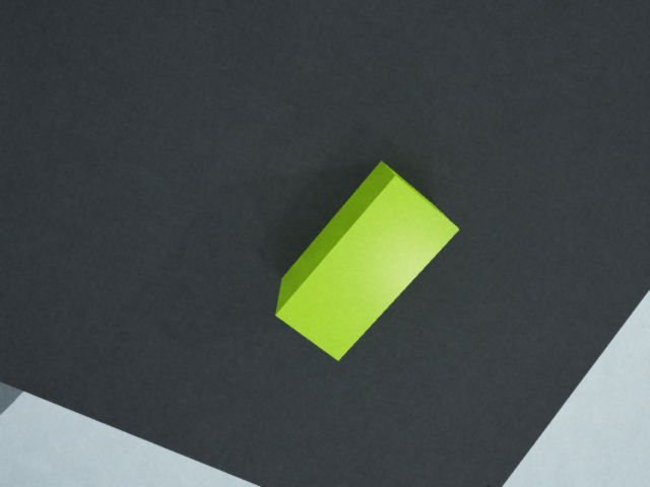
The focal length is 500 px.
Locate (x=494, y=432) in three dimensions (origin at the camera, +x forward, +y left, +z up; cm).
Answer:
(45.3, -15.2, -17.0)

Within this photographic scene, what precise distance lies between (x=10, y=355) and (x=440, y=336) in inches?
14.21

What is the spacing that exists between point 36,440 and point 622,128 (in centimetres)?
170.4

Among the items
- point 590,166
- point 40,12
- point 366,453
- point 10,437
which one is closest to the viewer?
point 40,12

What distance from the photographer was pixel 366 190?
358 millimetres

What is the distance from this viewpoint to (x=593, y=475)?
157.8 cm

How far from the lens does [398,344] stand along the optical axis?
16.78 inches

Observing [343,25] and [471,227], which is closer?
[343,25]

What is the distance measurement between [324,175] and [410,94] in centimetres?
8.6

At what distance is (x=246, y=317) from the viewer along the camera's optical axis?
0.416m

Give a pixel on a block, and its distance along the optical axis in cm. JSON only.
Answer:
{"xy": [362, 261], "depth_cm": 33.0}

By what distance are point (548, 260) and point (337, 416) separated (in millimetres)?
223

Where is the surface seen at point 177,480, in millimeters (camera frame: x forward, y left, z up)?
(1554, 456, -731)

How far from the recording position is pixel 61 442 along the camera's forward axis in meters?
1.508

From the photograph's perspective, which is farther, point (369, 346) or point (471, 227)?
point (369, 346)

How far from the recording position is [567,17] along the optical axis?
13.97 inches

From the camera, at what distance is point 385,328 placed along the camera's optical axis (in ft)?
1.383

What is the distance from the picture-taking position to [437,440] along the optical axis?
455 mm
